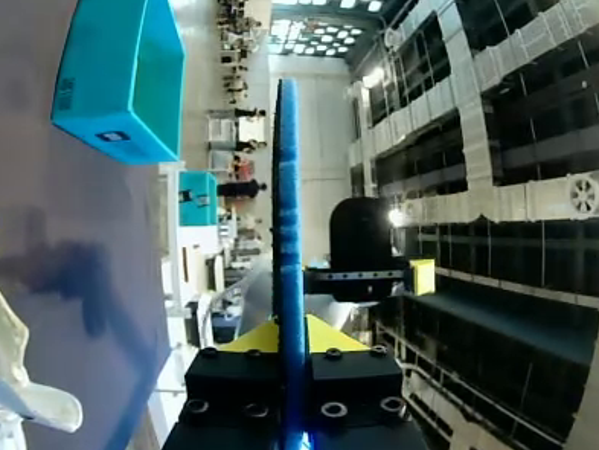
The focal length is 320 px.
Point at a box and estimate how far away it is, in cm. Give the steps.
Location: (198, 212)
Edges: (197, 171), (199, 224)
Size in the image = sqrt((199 - 197)^2 + (224 - 171)^2) = 53 px
Real size ≈ 27.3 cm
Distance from the camera = focal length * real size / size in the image = 320 * 27.3 / 53 = 164.8 cm
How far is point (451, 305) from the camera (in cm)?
511.9
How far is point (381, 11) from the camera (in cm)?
738.4
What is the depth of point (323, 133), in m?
7.624
